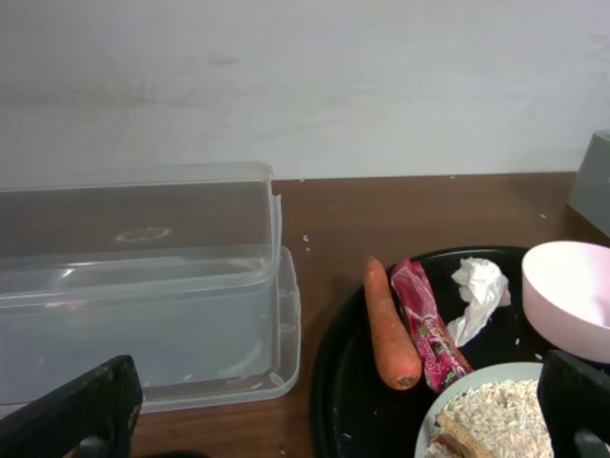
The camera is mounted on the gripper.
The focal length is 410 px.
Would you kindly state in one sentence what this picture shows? The picture shows a brown tabletop against a pale wall, with clear plastic containers on the left and a round black tray on the right holding a carrot, a pink wrapper, a crumpled white item, a pink bowl and a dish of grain-like food, while dark gripper fingers appear at the lower edges.
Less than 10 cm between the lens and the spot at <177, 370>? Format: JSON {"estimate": false}
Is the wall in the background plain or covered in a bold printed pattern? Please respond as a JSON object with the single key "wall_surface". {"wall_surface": "plain"}
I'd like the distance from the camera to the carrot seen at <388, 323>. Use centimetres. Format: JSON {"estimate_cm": 31.2}
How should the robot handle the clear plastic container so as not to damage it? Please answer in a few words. Grip gently, without squeezing hard.
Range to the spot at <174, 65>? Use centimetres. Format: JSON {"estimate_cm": 55.8}
